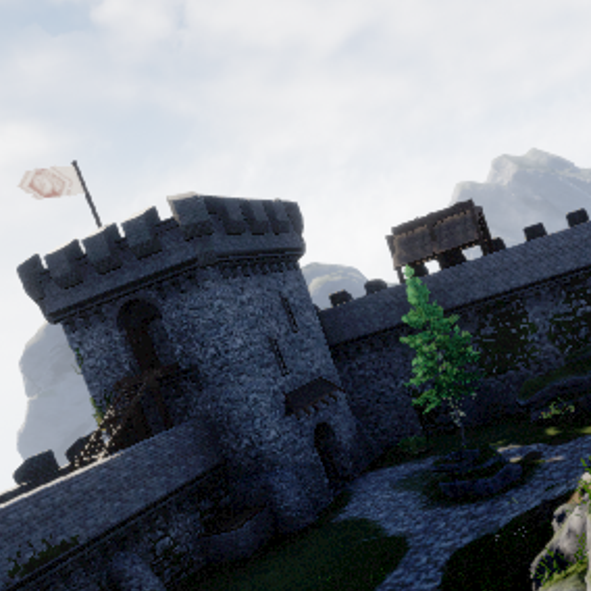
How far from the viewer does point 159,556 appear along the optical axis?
3029cm

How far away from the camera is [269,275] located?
39.7 metres

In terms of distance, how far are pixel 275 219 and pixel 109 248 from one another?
368 inches

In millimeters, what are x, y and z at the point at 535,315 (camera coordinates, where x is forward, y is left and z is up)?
(41234, -15519, -1279)

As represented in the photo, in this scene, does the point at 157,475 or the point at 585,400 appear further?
the point at 585,400

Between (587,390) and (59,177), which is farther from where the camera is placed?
(59,177)

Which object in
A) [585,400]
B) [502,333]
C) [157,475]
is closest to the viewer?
[157,475]

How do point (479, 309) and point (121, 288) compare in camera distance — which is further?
point (479, 309)

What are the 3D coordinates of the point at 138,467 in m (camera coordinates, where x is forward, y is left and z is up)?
(30.60, 6.68, -7.75)

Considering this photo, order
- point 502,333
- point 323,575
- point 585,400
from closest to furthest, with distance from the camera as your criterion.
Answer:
point 323,575
point 585,400
point 502,333

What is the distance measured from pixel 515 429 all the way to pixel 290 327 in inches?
564

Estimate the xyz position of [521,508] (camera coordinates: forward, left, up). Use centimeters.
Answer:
(2150, -782, -747)

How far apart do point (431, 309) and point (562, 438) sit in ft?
32.7

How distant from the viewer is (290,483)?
3367 centimetres

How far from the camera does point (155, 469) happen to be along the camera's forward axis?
31355 mm

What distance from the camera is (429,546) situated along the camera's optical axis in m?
23.2

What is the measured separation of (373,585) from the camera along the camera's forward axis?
2185cm

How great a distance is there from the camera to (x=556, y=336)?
134ft

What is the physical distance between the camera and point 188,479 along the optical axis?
32.9 m

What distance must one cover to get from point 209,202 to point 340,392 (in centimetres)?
1405

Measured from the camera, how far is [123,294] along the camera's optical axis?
121 ft

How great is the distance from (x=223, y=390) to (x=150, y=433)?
13.9ft

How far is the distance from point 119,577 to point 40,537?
391 centimetres
